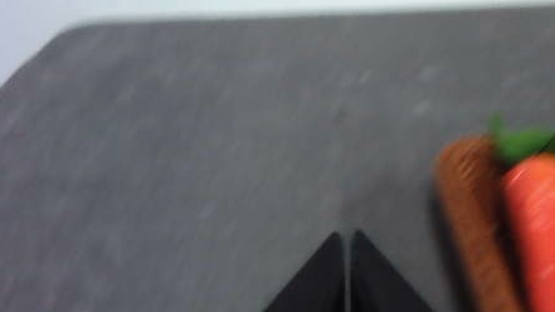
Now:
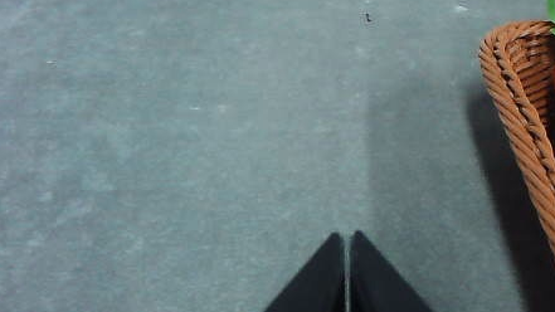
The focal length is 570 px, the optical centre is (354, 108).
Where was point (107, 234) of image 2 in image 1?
out of view
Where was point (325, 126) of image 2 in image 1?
[303, 227]
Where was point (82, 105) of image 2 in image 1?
[78, 209]
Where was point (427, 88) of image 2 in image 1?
[393, 188]
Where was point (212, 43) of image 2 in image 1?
[197, 144]
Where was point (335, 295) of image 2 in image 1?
on the gripper
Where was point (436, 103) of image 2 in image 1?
[401, 203]
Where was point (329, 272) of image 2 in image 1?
on the gripper
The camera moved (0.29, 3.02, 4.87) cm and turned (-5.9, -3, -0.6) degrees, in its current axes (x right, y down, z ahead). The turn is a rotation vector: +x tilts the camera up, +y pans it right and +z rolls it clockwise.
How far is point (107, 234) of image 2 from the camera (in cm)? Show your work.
Same point in image 1: out of view, so can't triangulate
Depth ~ 28.7 cm
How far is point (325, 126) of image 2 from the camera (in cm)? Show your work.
Same point in image 1: (303, 227)
Lens distortion: small
With the camera's turn undone = (303, 227) rotated by (5.9, 3, 0.6) degrees = (333, 166)
Disparity in y = 166 - 126 = 40 px
Pixels from centre = 166 - 108 = 58 px
Depth = (focal length * move down - pixels from centre * move ahead) / disparity = (570 * 3.02 - 58 * 4.87) / 40 = (1721.4 - 282.46) / 40 = 1438.94 / 40 = 36.0 cm
